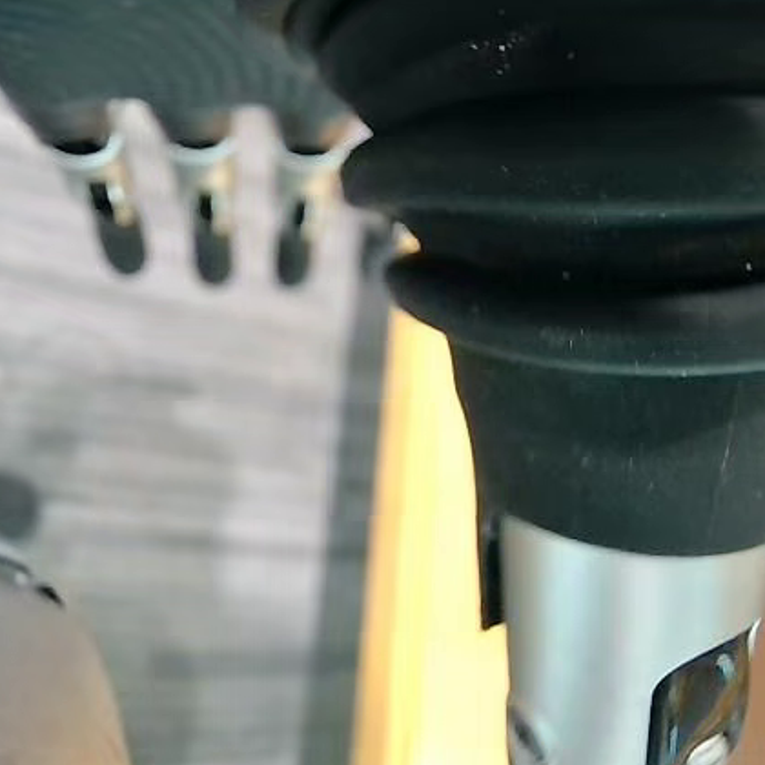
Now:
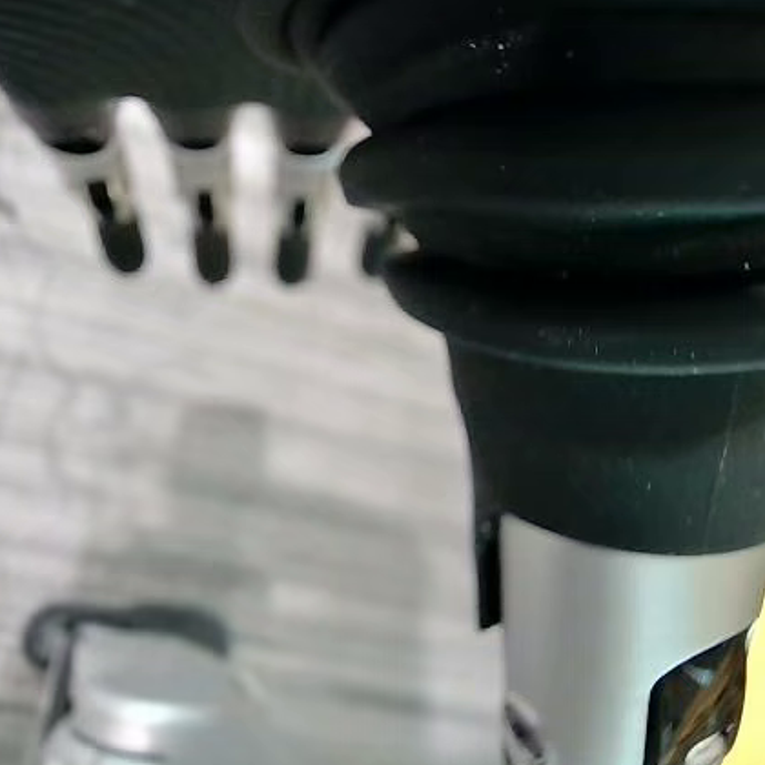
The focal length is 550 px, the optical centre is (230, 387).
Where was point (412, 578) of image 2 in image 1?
[229, 422]
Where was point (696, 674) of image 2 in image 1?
on the gripper
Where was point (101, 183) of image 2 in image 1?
on the gripper
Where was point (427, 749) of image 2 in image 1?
[246, 568]
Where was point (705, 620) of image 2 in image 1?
on the gripper
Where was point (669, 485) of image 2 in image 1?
on the gripper
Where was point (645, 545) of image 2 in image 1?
on the gripper
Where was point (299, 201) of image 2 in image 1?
on the gripper
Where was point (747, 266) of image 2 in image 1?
on the gripper
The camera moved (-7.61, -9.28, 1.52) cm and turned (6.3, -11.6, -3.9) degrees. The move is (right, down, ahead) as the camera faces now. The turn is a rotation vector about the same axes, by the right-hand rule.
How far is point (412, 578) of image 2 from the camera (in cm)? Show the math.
Same point in image 1: (229, 422)
Lens distortion: small
Corrected for the turn = (229, 422) rotated by (-6.3, 11.6, 3.9) degrees = (338, 489)
Parallax in y = 489 - 578 = -89 px
Pixels from centre = 489 - 387 = 102 px
Depth = (focal length * move down - pixels from centre * move ahead) / parallax = (550 * (-9.28) - 102 * 1.52) / (-89) = (-5104 - 155.04) / (-89) = -5259.04 / (-89) = 59.1 cm
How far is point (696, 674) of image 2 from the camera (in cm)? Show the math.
Same point in image 1: it moves with the camera, so can't triangulate
Estimated depth: about 6.4 cm
